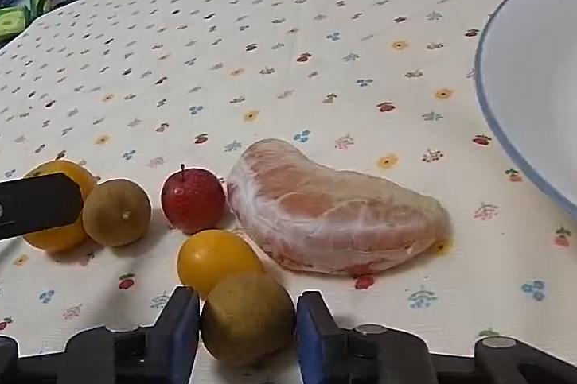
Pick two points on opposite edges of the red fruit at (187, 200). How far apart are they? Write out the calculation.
True size ~ 2.5 cm
Endpoints: (161, 208), (224, 191)
Size in pixels = sqrt((224 - 161)**2 + (208 - 191)**2) = 65 px
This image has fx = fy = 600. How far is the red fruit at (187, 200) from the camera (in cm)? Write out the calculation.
Depth = focal length * true size / size in pixels = 600 * 2.5 / 65 = 23.1 cm
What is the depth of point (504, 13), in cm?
19.9
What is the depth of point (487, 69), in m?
0.176
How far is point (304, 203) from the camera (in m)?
0.186
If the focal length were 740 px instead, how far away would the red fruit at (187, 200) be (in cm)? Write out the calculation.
Depth = focal length * true size / size in pixels = 740 * 2.5 / 65 = 28.5 cm
